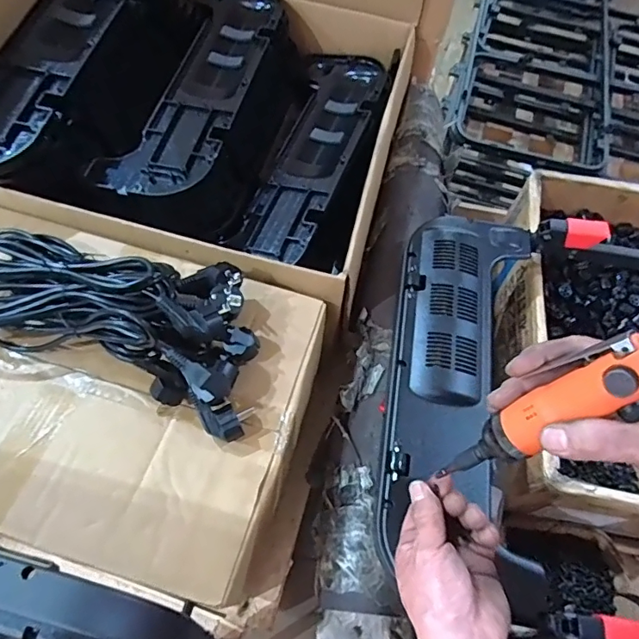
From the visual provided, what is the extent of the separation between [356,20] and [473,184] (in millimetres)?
951

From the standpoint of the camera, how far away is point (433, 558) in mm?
408

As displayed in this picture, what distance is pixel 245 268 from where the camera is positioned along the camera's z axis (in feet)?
1.960

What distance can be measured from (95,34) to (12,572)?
66.4 centimetres

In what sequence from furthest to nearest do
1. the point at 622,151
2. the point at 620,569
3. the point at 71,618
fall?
the point at 622,151 → the point at 620,569 → the point at 71,618

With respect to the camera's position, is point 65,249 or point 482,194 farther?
point 482,194

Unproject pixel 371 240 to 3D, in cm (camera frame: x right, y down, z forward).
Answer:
(8.0, -12.1, 76.3)

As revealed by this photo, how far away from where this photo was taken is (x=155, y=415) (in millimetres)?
541

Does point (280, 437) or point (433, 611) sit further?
point (280, 437)

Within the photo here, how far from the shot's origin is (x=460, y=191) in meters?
1.726

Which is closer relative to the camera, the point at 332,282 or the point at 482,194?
the point at 332,282

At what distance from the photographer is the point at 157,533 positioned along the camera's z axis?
478 millimetres

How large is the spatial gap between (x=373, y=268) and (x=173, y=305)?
12.99 inches

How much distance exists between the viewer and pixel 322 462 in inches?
25.44

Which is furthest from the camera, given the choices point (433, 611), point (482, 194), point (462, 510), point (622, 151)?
point (622, 151)

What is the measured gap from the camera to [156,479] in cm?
50.1

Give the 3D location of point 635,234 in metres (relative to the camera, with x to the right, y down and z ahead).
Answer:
(0.557, -0.150, 0.879)

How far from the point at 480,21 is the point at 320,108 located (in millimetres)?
1601

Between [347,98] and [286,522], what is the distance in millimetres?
672

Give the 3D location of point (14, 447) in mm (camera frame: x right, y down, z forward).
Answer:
(-314, 131, 511)

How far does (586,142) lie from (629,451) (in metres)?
1.862

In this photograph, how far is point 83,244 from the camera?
24.82 inches

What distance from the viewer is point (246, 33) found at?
81.0 centimetres
